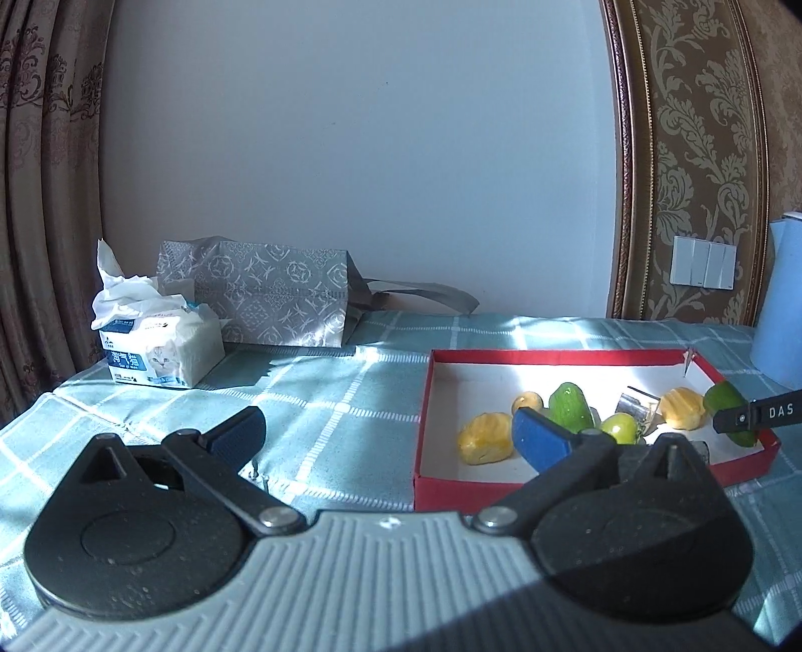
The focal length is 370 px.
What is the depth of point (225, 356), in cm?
43.7
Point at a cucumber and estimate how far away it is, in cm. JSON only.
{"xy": [569, 411], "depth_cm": 26.0}
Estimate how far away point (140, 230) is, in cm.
82.3
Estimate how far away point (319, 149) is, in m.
0.68
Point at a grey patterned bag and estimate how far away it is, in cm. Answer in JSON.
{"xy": [276, 295], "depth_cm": 45.4}
